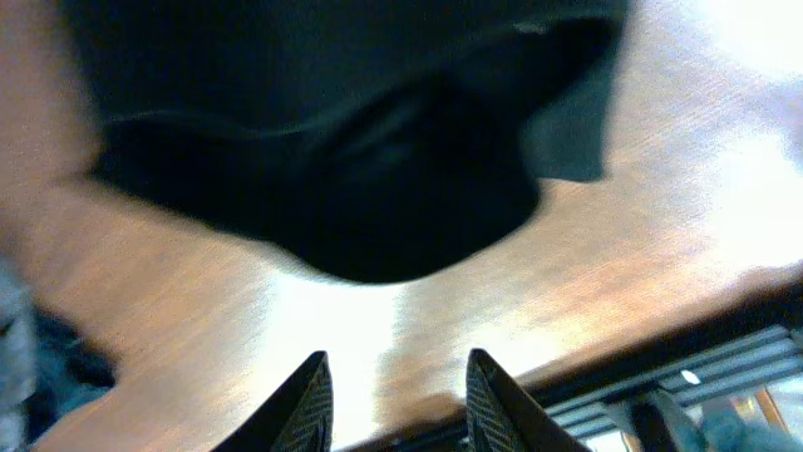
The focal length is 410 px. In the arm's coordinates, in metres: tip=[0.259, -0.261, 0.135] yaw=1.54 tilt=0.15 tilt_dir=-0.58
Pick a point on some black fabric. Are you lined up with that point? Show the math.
Black fabric: pixel (349, 127)
Going straight down, the gripper lands at: (424, 145)
Gap right in the image ≈ -0.037 m
Gap up in the image ≈ 0.009 m
Image right, in the arm's axes = (cos(yaw), sin(yaw)) = (cos(1.54), sin(1.54)) = (0.031, 1.000)
Image up, in the arm's axes = (-sin(yaw), cos(yaw)) = (-1.000, 0.031)
Move = gap right × image right + gap up × image up = -0.037 × (0.031, 1.000) + 0.009 × (-1.000, 0.031) = (-0.010, -0.037) m
Goal = tip + move = (0.259, -0.261) + (-0.010, -0.037) = (0.249, -0.298) m
Length of the move = √((-0.010)² + (-0.037)²) = 0.038 m
Lined up (within 0.02 m)? 0.038 ≥ 0.02, so no
